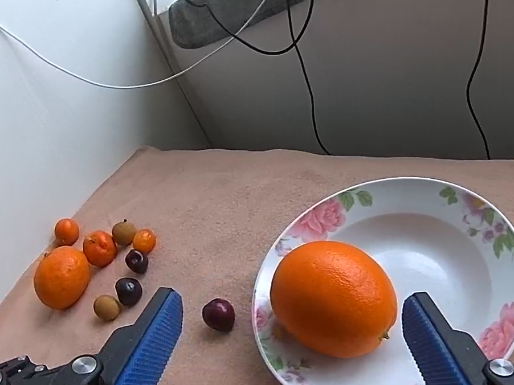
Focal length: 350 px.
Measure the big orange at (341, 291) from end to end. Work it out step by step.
Real span: about 6.3 cm
Opposite edges: (295, 338), (373, 259)
Span in the image = sqrt((373 - 295)^2 + (338 - 259)^2) = 111 px
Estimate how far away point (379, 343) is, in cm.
18.6
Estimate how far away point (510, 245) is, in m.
0.19
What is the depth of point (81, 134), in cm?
45.8
